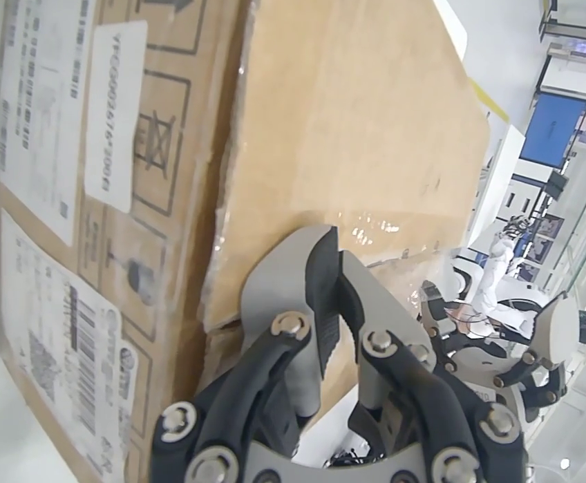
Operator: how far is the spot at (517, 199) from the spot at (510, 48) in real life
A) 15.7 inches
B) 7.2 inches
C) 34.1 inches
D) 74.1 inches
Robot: D
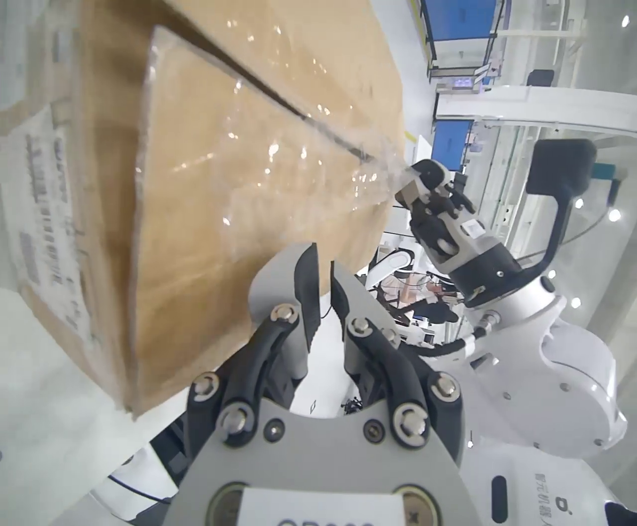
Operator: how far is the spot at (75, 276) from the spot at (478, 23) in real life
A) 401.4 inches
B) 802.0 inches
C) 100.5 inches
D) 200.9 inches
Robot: D
